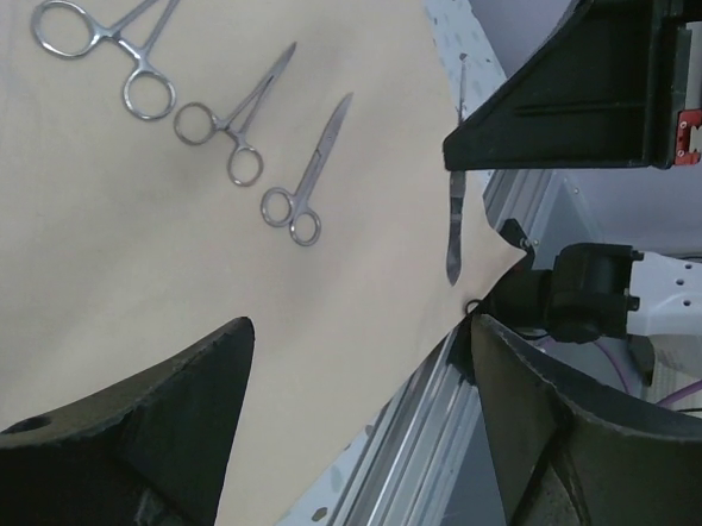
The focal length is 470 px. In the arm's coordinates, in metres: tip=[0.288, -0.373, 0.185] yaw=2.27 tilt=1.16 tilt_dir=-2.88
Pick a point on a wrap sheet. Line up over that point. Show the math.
Wrap sheet: pixel (133, 249)
Spot straight below the gripper: (168, 314)
Gap right in the picture ≈ -0.022 m
Gap up in the picture ≈ 0.036 m
Picture right, in the arm's axes = (cos(yaw), sin(yaw)) = (cos(2.27), sin(2.27)) = (-0.644, 0.765)
Picture up, in the arm's axes = (-sin(yaw), cos(yaw)) = (-0.765, -0.644)
Move = gap right × picture right + gap up × picture up = -0.022 × (-0.644, 0.765) + 0.036 × (-0.765, -0.644) = (-0.013, -0.040) m
Goal = tip + move = (0.288, -0.373) + (-0.013, -0.040) = (0.275, -0.413) m
Length of the move = √((-0.013)² + (-0.040)²) = 0.042 m
Lined up already (within 0.02 m)? 0.042 ≥ 0.02, so no
